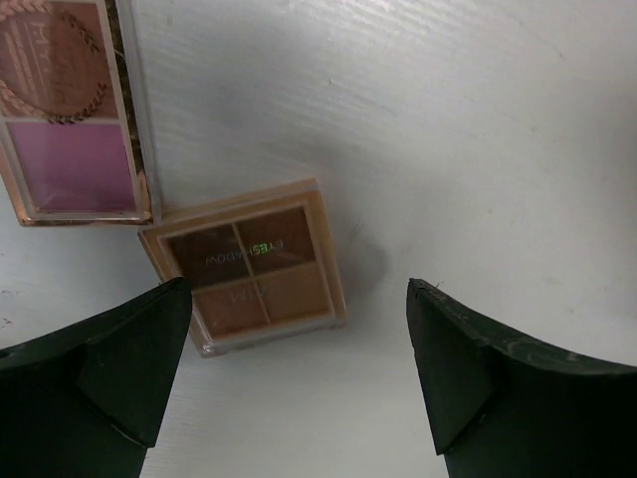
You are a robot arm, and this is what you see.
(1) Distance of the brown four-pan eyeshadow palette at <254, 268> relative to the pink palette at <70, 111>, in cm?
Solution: 8.4
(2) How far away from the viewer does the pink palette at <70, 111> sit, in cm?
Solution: 12.4
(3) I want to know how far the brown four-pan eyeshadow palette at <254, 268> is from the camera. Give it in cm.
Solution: 16.1
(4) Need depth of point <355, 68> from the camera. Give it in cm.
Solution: 12.6
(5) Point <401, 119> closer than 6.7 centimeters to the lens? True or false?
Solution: False
